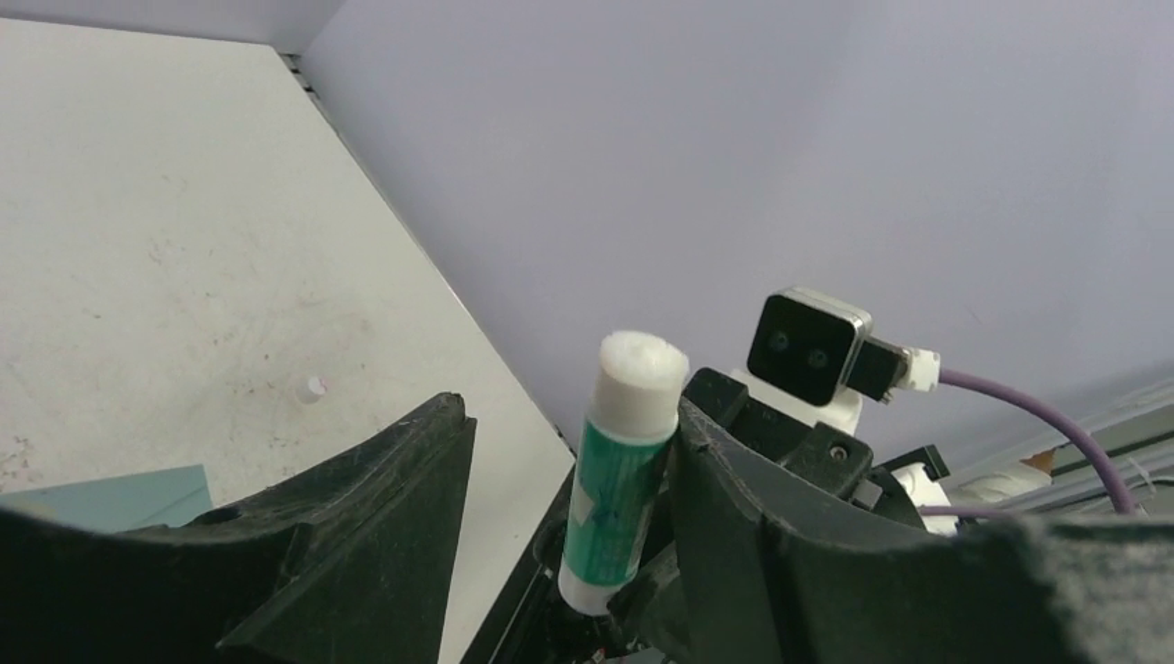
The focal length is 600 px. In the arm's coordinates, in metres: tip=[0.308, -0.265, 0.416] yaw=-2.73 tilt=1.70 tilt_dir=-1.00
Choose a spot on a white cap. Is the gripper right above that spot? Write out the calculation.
White cap: pixel (641, 360)
Where the gripper would land: below the picture
Gap right in the picture ≈ -0.014 m
Gap up in the picture ≈ -0.019 m (as if seen from straight overhead; perspective puts the point's pixel above the landing spot)
Picture right, in the arm's axes = (cos(yaw), sin(yaw)) = (cos(-2.73), sin(-2.73)) = (-0.916, -0.400)
Picture up, in the arm's axes = (-sin(yaw), cos(yaw)) = (0.400, -0.916)
Move = gap right · picture right + gap up · picture up = -0.014 · (-0.916, -0.400) + (-0.019) · (0.400, -0.916) = (0.005, 0.023) m
New position = tip + move = (0.308, -0.265) + (0.005, 0.023) = (0.313, -0.242) m
Length of the move = √(0.005² + 0.023²) = 0.024 m
Lined up (within 0.02 m)? 0.024 ≥ 0.02, so no
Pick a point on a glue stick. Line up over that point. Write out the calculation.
Glue stick: pixel (629, 425)
Where the gripper would land: below the picture
Gap right in the picture ≈ -0.007 m
Gap up in the picture ≈ -0.026 m (as if seen from straight overhead; perspective puts the point's pixel above the landing spot)
Picture right, in the arm's axes = (cos(yaw), sin(yaw)) = (cos(-2.73), sin(-2.73)) = (-0.916, -0.400)
Picture up, in the arm's axes = (-sin(yaw), cos(yaw)) = (0.400, -0.916)
Move = gap right · picture right + gap up · picture up = -0.007 · (-0.916, -0.400) + (-0.026) · (0.400, -0.916) = (-0.004, 0.027) m
New position = tip + move = (0.308, -0.265) + (-0.004, 0.027) = (0.304, -0.238) m
Length of the move = √((-0.004)² + 0.027²) = 0.027 m
Lined up already (within 0.02 m)? 0.027 ≥ 0.02, so no
